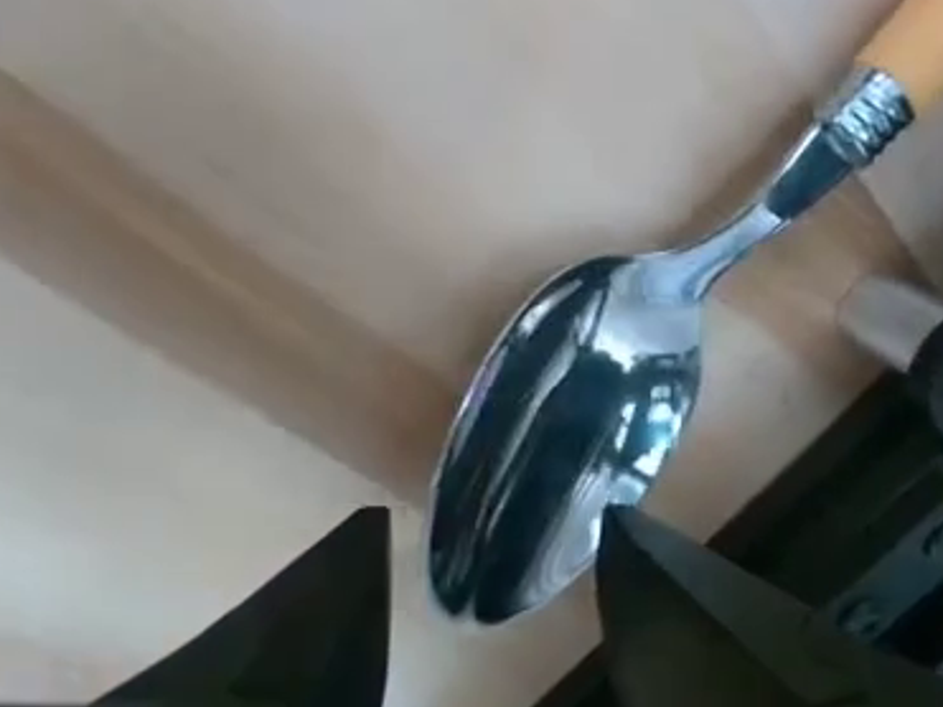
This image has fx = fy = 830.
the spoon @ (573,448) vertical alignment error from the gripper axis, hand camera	Up 0.2 in.
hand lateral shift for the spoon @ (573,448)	Right 0.5 in.
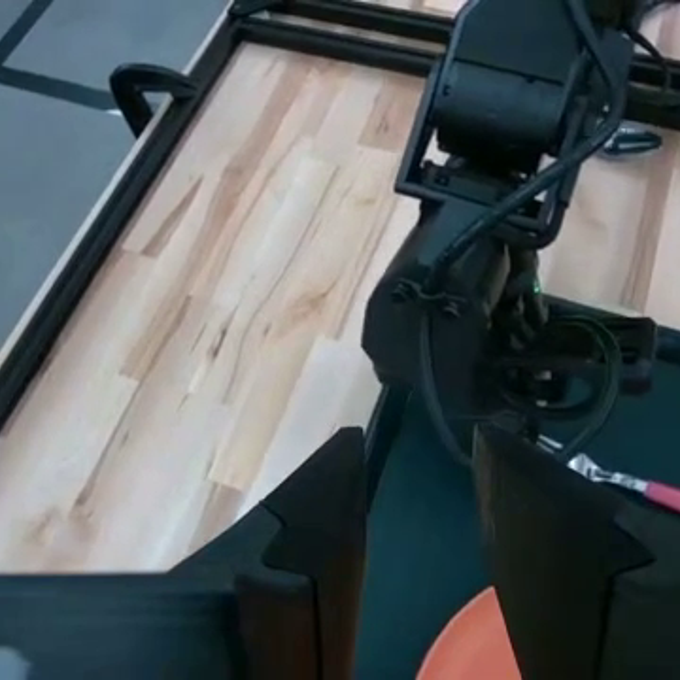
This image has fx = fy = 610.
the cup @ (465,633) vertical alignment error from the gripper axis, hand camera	Down 10.4 in.
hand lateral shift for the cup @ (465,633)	Right 2.3 in.
